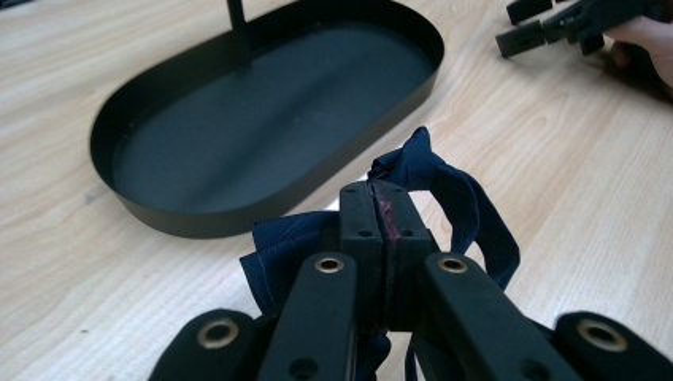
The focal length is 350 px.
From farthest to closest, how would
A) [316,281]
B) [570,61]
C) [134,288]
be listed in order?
[570,61]
[134,288]
[316,281]

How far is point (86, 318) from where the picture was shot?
0.182m

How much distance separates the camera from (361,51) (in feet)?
1.088

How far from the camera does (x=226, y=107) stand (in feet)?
0.909

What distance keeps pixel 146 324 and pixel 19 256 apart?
0.301ft

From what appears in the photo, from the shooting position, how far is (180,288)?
0.639ft

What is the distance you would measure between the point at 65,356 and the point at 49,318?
0.080 feet

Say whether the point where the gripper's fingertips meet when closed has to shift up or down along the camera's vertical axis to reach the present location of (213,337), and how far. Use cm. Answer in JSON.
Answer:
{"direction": "down", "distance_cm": 1.7}

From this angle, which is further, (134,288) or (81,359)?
(134,288)

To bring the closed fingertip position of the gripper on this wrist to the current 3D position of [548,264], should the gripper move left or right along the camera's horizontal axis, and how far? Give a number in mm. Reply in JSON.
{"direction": "right", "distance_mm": 124}

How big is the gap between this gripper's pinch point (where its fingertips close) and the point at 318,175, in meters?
0.114

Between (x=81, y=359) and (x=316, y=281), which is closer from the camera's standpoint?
(x=316, y=281)

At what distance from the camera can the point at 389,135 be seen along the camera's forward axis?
27.2 centimetres

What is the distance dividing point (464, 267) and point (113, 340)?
7.38 inches

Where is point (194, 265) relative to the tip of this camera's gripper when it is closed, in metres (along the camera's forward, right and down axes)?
(0.089, -0.094, 0.037)

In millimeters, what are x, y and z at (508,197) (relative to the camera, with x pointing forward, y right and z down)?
(245, 122, 5)

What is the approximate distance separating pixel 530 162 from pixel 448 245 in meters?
0.108

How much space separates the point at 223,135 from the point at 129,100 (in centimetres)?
7.1

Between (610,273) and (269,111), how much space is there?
0.262 metres

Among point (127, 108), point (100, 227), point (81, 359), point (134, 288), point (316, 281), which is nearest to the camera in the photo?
point (316, 281)

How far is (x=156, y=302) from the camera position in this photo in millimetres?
189

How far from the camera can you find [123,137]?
0.249 metres

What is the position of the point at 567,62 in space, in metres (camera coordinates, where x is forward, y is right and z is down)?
(0.348, 0.235, -0.131)

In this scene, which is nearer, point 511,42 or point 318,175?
point 318,175

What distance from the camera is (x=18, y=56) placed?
0.998ft

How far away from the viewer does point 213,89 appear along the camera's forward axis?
28.9cm

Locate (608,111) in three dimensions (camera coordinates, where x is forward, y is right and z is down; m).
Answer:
(0.307, 0.244, -0.071)
